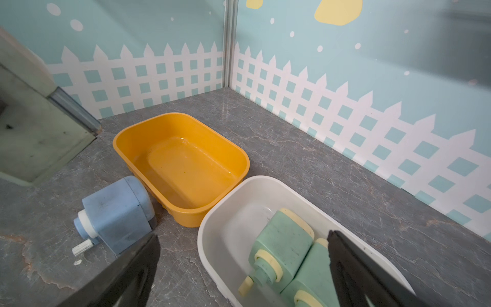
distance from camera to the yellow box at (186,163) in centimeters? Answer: 37.6cm.
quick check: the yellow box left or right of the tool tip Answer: Left.
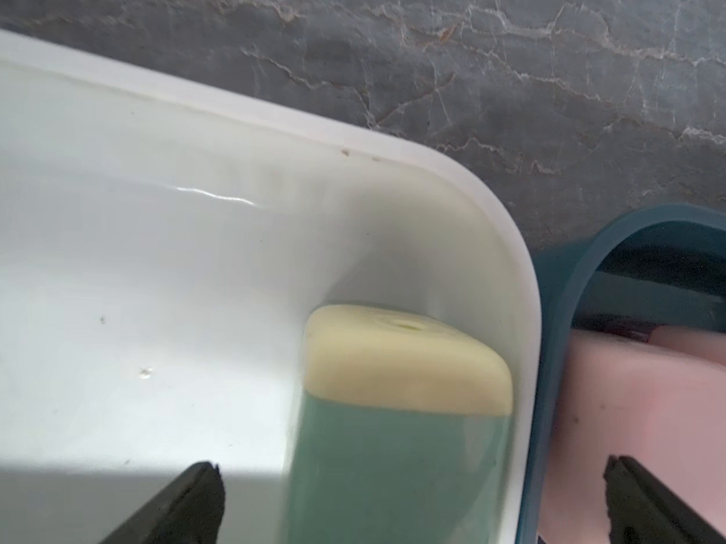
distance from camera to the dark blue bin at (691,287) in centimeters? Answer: 21.0cm.
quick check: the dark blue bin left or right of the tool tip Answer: Right.
